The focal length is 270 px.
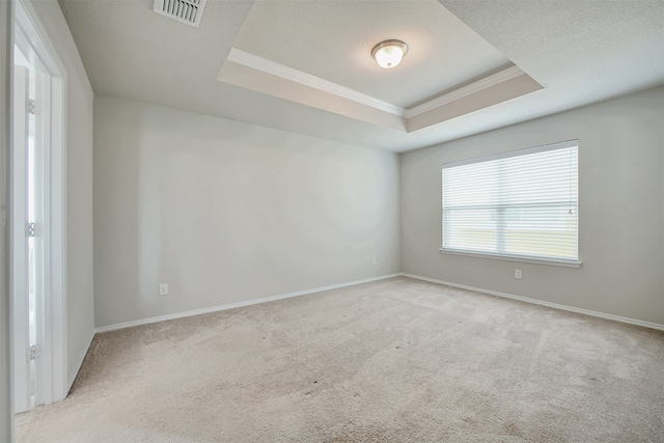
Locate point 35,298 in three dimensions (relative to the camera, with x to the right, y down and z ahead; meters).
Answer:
(-1.74, 0.45, 1.60)

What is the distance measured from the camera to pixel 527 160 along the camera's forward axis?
364cm

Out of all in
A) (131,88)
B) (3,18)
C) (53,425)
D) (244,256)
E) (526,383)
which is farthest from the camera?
(244,256)

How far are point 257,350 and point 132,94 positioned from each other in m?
2.76

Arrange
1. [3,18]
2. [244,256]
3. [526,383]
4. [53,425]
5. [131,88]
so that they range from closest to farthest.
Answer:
1. [3,18]
2. [53,425]
3. [526,383]
4. [131,88]
5. [244,256]

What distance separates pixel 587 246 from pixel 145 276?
495 cm

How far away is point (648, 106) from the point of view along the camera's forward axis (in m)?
2.74

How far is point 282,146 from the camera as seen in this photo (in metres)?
3.81

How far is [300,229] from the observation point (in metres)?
3.99

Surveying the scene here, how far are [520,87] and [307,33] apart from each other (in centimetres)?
223

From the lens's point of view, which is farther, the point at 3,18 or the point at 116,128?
the point at 116,128

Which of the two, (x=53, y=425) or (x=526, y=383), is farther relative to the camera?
(x=526, y=383)

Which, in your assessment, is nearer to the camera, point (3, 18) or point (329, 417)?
point (3, 18)

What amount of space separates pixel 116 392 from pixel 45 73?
200 cm

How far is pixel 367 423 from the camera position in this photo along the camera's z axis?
1474mm

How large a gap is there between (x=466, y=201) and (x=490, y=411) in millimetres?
3330

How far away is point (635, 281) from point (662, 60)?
2.10 metres

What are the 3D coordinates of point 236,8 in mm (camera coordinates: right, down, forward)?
(-595, -1319, 1690)

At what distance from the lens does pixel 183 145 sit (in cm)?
310

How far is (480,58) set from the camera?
2.64m

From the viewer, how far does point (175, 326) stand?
2.80m

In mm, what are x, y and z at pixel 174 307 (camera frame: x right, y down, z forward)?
(-1753, 960, 3039)

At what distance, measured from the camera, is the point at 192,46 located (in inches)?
79.4
